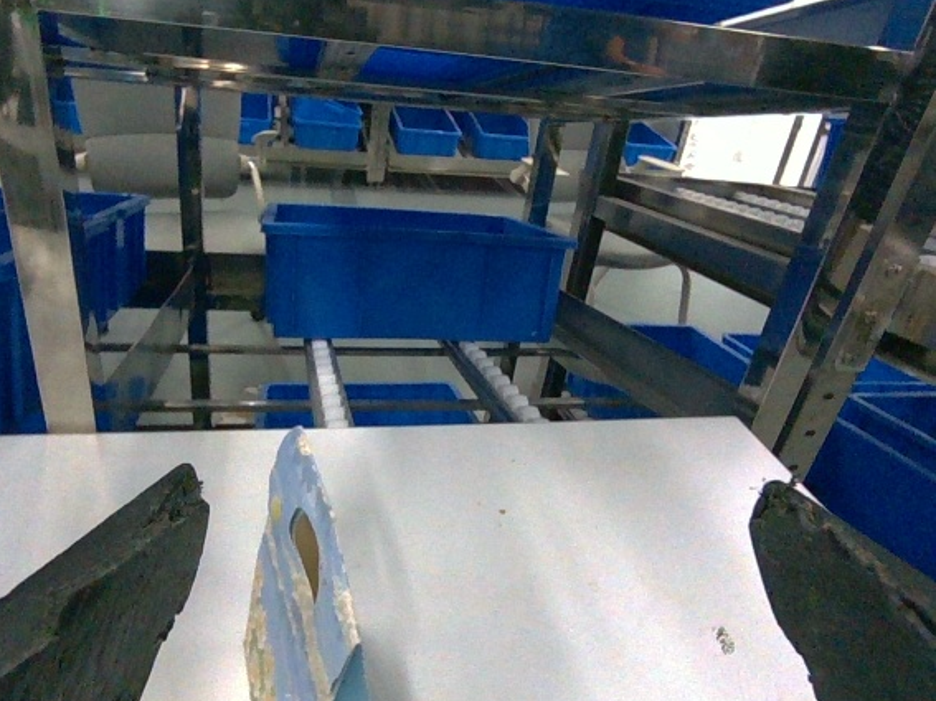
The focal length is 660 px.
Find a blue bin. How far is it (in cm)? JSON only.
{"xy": [326, 282], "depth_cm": 96.7}
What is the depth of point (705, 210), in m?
0.98
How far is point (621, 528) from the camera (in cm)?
51.0
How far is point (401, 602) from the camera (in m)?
0.43
